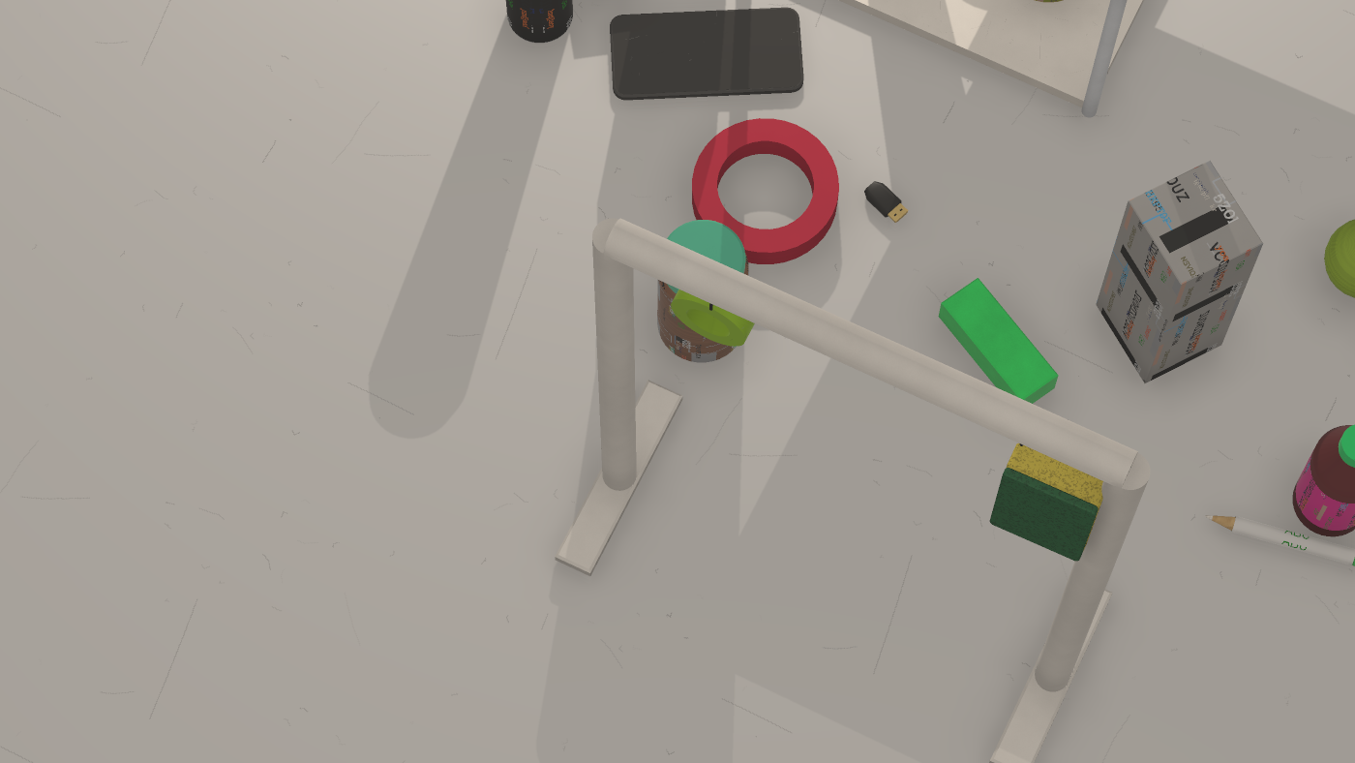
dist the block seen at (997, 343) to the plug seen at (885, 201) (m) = 0.15
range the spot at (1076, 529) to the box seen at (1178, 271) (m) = 0.34
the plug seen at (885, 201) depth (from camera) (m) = 2.75
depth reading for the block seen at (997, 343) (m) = 2.68
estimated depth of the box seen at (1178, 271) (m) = 2.52
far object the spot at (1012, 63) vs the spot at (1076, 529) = spot at (1012, 63)
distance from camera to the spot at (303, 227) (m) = 2.75
